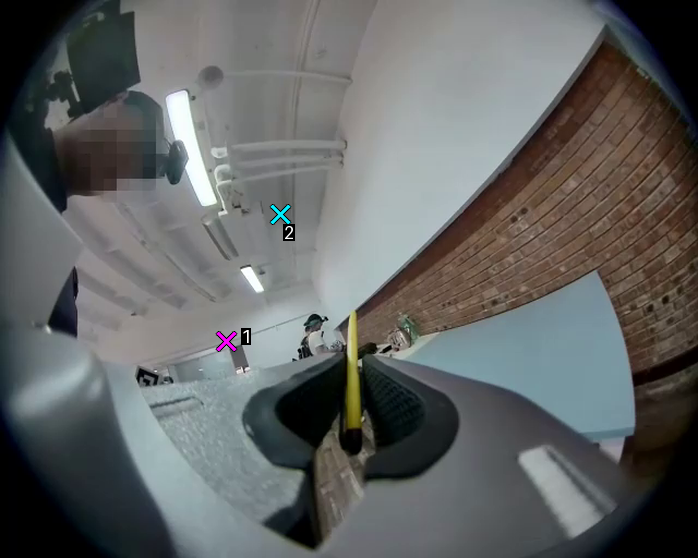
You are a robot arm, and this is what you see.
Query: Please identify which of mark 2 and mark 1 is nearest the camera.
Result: mark 2
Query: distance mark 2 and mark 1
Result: approximately 12.4 feet
